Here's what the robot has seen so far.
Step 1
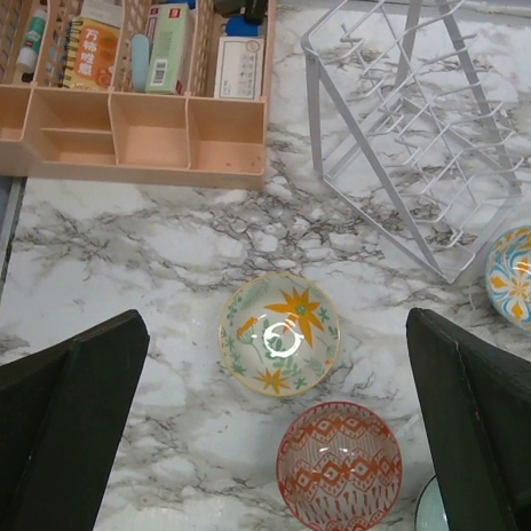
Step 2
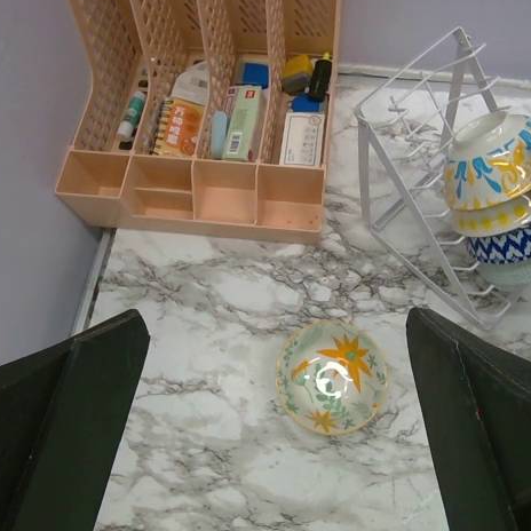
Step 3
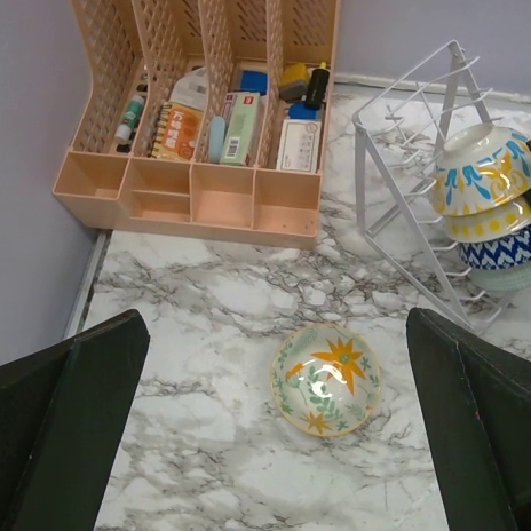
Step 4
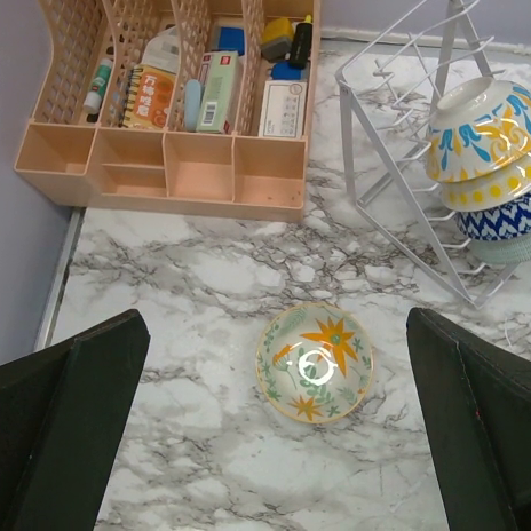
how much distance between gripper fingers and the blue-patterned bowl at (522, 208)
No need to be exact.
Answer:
13 inches
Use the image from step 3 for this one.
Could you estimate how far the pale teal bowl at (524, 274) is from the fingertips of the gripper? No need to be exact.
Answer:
16 inches
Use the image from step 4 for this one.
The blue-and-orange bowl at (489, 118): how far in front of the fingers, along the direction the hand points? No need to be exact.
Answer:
10 inches
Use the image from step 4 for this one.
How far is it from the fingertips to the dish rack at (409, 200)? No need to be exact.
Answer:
13 inches
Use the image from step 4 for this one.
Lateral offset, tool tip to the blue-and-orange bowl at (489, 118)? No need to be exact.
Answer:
right: 7 inches
